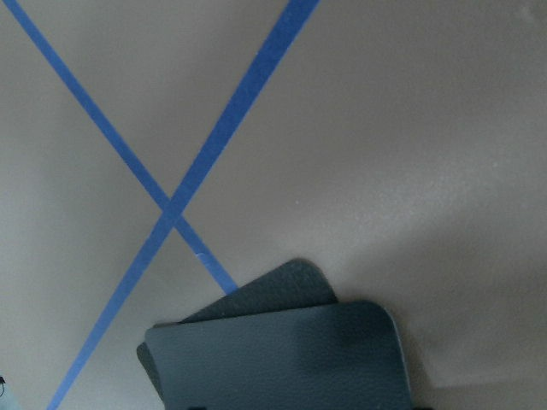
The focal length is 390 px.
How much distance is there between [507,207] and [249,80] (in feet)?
0.34

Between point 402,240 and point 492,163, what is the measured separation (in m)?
0.04

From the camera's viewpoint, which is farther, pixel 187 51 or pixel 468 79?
pixel 187 51

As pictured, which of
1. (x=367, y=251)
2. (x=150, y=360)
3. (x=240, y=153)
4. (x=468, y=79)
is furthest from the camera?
(x=150, y=360)

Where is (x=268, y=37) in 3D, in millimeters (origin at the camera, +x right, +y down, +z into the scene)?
(-2, -63, 149)

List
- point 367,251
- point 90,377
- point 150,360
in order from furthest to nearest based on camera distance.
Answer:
point 90,377 > point 150,360 > point 367,251

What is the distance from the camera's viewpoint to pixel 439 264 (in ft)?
0.44

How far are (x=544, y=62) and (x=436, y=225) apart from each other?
0.182ft

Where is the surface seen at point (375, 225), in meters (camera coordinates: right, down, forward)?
(0.037, 0.008, 0.144)

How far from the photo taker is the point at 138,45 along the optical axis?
191 mm

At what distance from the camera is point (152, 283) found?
0.23 meters

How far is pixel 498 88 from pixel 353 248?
2.85 inches

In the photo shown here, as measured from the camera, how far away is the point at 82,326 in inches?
11.98

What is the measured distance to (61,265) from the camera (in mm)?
299

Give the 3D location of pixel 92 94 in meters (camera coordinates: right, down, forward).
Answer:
(-0.102, -0.061, 0.221)

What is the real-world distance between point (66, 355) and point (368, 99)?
33.6cm

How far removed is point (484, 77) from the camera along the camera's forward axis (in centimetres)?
11.3

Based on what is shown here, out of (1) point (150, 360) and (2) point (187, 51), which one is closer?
(2) point (187, 51)

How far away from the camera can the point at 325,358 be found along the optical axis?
167 millimetres

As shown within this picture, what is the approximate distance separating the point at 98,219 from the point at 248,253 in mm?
121

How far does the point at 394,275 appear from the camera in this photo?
145 millimetres

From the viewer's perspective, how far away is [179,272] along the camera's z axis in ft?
0.71

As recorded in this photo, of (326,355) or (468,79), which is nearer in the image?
(468,79)
